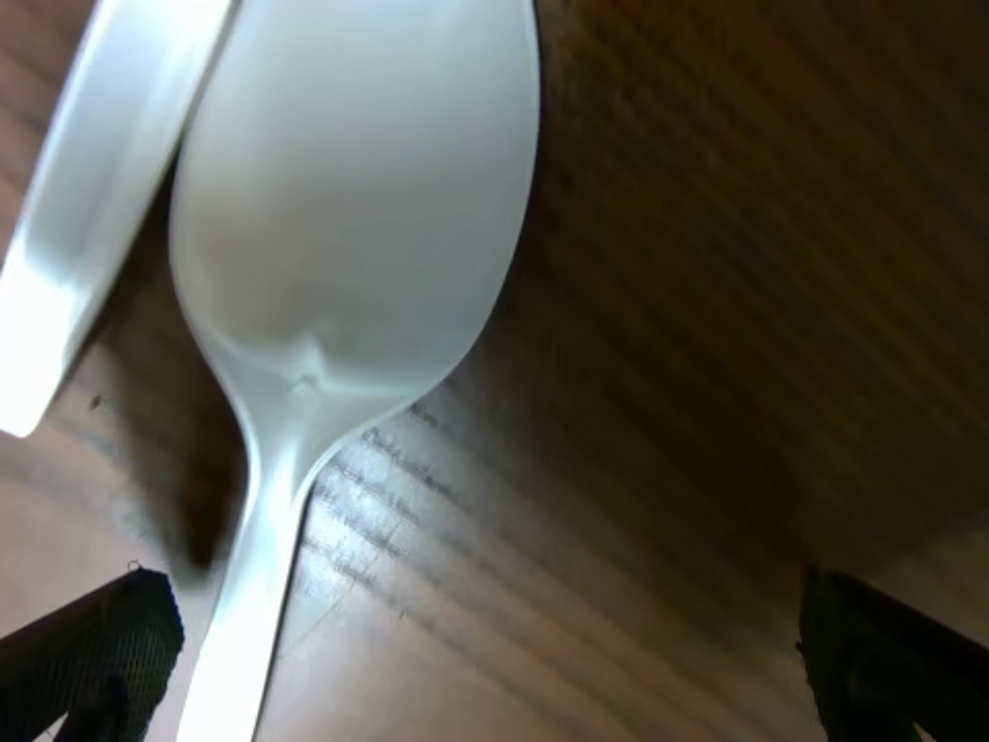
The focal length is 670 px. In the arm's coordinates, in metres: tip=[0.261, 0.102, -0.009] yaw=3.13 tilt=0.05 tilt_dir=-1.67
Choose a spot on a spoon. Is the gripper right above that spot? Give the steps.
Spoon: at (359, 157)
Going straight down, the gripper lands at: (474, 583)
Gap right in the picture ≈ -0.014 m
Gap up in the picture ≈ 0.061 m
Picture right, in the arm's axes = (cos(yaw), sin(yaw)) = (cos(3.13), sin(3.13)) = (-1.000, 0.012)
Picture up, in the arm's axes = (-sin(yaw), cos(yaw)) = (-0.012, -1.000)
Move = gap right × picture right + gap up × picture up = -0.014 × (-1.000, 0.012) + 0.061 × (-0.012, -1.000) = (0.013, -0.061) m
New position = tip + move = (0.261, 0.102) + (0.013, -0.061) = (0.274, 0.041) m
Distance to move = √(0.013² + (-0.061)²) = 0.062 m
Lined up (within 0.02 m)? 0.062 ≥ 0.02, so no
